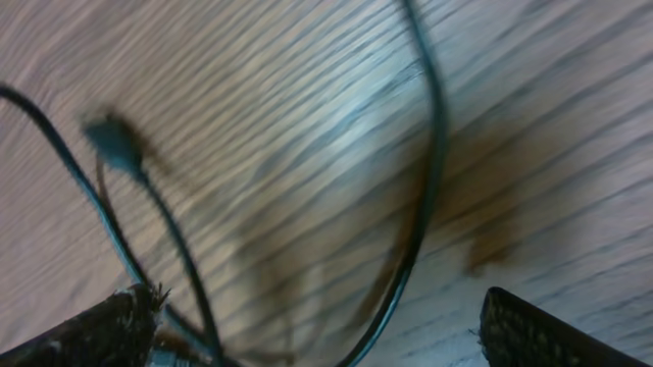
how far away is the surface at <621, 258> from the camera in this shot
I need it in cm. Roughly is fine. Reply in plain English.

Relative to the camera, the surface at <621, 258> sits at a depth of 10 cm.

how far away is the surface at <114, 126> from the camera in this shot
I need it in cm. Roughly is fine. Reply in plain English.

Relative to the camera, the surface at <114, 126> sits at a depth of 15 cm.

how far away is the surface at <466, 60> from the camera in this shot
I need it in cm. Roughly is fine. Reply in plain English.

Relative to the camera, the surface at <466, 60> sits at a depth of 11 cm.

how far away is the surface at <408, 255> from the camera in this shot
I need it in cm. Roughly is fine. Reply in plain English.

Relative to the camera, the surface at <408, 255> sits at a depth of 12 cm.

